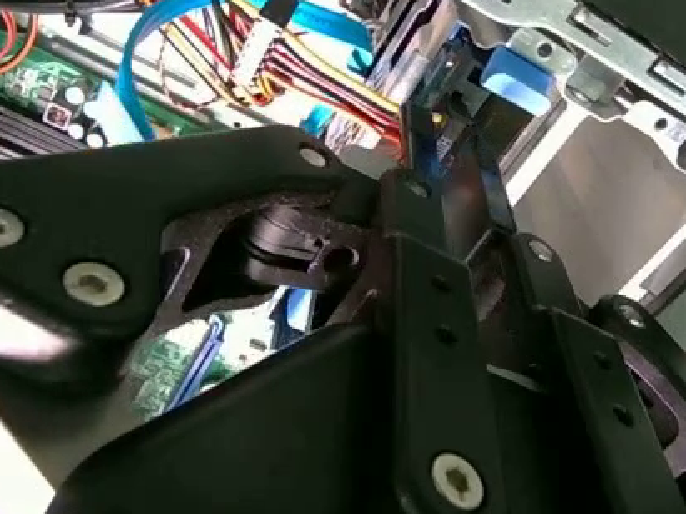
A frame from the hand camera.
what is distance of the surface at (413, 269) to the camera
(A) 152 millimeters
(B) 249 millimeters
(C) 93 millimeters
C
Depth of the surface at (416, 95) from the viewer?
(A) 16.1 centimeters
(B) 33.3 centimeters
A
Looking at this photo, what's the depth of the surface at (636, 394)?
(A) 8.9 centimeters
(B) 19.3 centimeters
A
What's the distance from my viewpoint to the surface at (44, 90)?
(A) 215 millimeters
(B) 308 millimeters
B
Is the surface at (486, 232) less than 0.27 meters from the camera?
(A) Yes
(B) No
A
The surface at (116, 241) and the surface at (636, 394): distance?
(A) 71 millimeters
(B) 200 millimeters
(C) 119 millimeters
A
